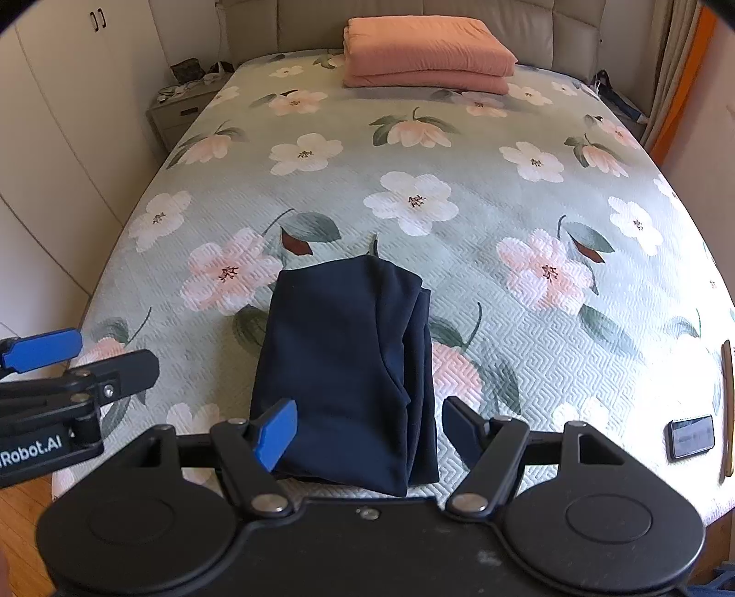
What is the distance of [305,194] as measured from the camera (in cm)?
71.8

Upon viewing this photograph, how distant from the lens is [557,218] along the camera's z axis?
0.681 meters

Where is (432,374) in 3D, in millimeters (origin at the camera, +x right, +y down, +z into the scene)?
(94, 85, 511)

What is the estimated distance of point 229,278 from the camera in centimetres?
60.9

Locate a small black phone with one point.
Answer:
(692, 436)

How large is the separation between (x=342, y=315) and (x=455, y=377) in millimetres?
199

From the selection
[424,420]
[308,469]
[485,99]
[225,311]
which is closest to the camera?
[308,469]

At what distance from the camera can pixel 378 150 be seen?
0.800m

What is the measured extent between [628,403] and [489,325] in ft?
1.000

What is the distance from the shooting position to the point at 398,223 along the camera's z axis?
0.669 m

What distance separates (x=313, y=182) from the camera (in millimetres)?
740

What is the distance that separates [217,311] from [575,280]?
27.29 inches

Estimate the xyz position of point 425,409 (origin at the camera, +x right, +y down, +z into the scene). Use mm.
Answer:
(74, 122, 445)

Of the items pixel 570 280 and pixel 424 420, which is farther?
pixel 570 280

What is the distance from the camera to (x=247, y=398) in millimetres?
496

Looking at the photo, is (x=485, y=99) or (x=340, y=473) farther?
(x=485, y=99)

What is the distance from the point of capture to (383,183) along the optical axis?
0.732 meters

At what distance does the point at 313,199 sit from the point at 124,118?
143.6 cm
